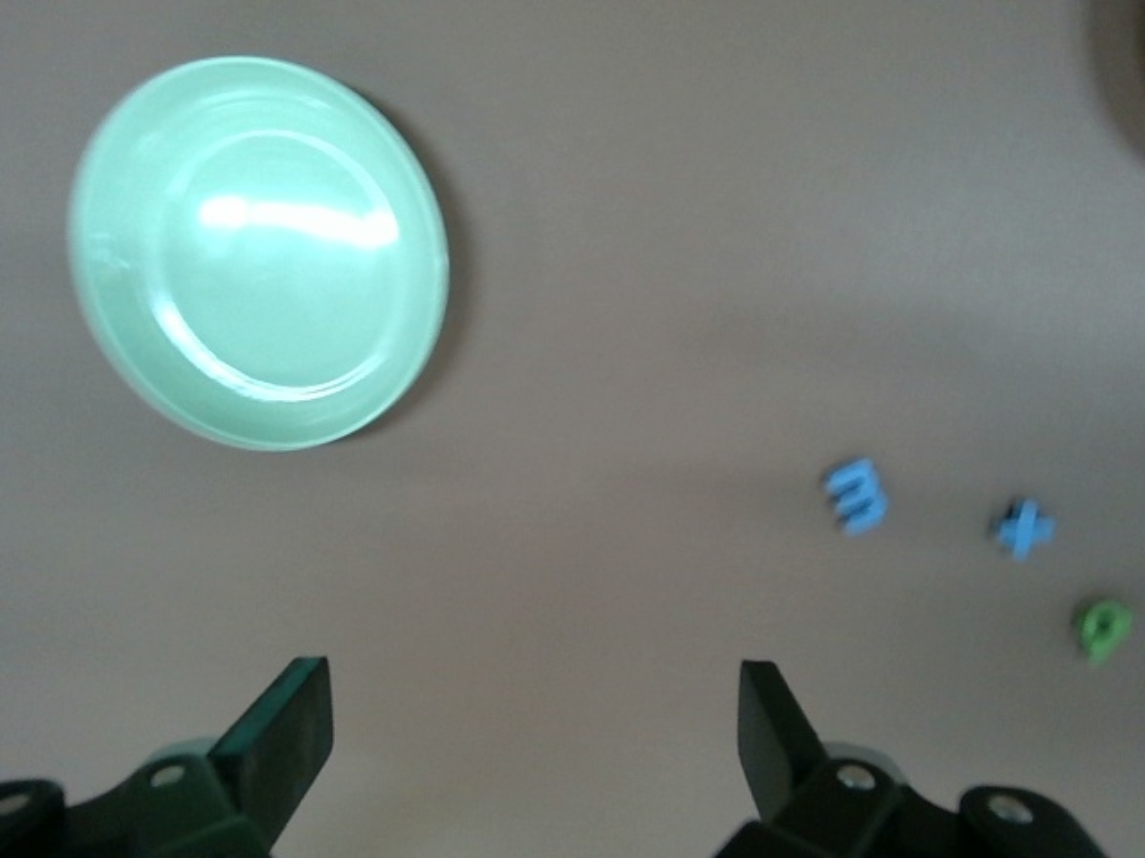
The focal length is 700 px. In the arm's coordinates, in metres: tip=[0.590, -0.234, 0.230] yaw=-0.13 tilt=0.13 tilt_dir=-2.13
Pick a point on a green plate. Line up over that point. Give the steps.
Green plate: at (256, 233)
Where the gripper would land: (583, 458)
Error right in the image ≈ -0.176 m
Error up in the image ≈ 0.129 m
Image right, in the arm's axes = (cos(yaw), sin(yaw)) = (cos(-0.13), sin(-0.13)) = (0.992, -0.130)
Image up, in the arm's axes = (-sin(yaw), cos(yaw)) = (0.130, 0.992)
Move = error right × image right + error up × image up = -0.176 × (0.992, -0.130) + 0.129 × (0.130, 0.992) = (-0.158, 0.151) m
New position = tip + move = (0.590, -0.234) + (-0.158, 0.151) = (0.432, -0.083) m
Distance to move = √((-0.158)² + 0.151²) = 0.219 m
Lined up to begin with (within 0.02 m)? 0.219 ≥ 0.02, so no
